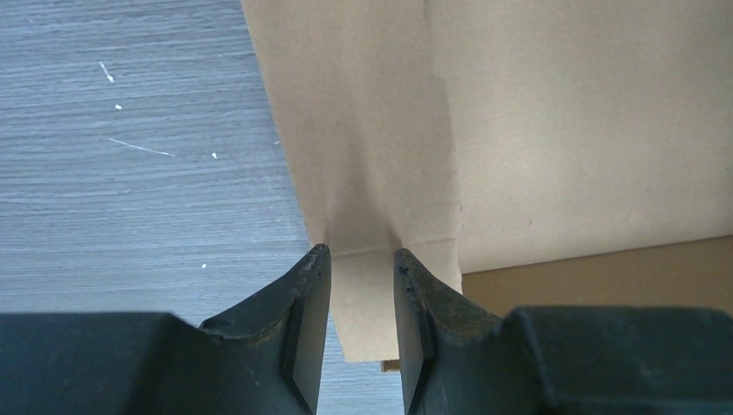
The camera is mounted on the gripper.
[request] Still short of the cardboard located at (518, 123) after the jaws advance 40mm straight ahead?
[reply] yes
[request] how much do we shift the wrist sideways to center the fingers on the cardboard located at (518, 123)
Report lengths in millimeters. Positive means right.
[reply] 81
